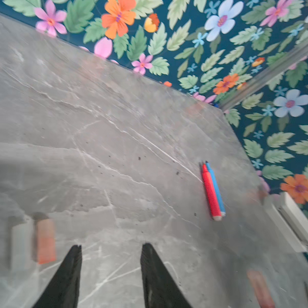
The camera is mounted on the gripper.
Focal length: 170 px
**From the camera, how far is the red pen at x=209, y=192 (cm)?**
40.1 centimeters

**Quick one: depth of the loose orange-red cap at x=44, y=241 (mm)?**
143 millimeters

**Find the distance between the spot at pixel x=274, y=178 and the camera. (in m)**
0.734 meters

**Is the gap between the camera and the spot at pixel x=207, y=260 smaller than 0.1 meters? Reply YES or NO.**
NO

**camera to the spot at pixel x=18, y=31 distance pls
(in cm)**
24.2 centimeters

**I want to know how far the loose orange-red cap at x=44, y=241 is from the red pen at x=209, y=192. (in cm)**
33.5 centimeters

